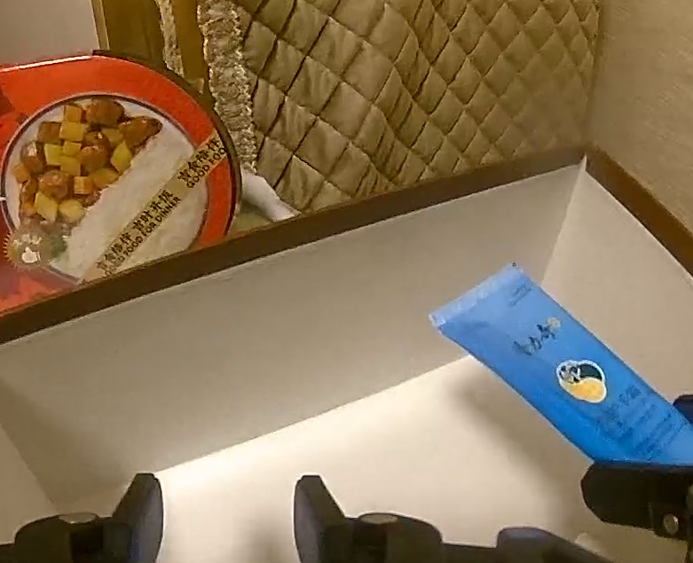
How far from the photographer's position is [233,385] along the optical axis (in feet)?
0.791

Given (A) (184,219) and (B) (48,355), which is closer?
(B) (48,355)

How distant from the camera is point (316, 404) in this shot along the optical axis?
0.916 feet

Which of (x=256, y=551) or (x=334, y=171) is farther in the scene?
(x=334, y=171)

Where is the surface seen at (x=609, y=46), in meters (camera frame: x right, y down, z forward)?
(0.288, -0.250, 0.641)

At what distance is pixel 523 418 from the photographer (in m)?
0.295

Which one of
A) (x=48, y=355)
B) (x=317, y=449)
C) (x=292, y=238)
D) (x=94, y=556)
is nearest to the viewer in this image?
(x=94, y=556)

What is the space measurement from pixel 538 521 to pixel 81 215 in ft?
0.811

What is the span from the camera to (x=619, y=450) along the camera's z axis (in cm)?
17.9

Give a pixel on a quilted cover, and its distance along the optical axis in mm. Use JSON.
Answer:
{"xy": [389, 13], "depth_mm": 413}

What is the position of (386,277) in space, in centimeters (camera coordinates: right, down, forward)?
(1.5, -0.2, 24.1)

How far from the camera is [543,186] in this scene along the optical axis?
252 millimetres

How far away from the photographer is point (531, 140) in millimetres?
588

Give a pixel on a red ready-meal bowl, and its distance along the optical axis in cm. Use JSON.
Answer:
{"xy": [35, 190], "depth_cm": 28.0}

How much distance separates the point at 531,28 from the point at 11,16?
0.515 metres

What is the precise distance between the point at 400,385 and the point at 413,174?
26.3 cm

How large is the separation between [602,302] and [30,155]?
0.850 feet

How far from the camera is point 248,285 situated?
0.681 ft

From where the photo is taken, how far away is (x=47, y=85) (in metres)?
0.259
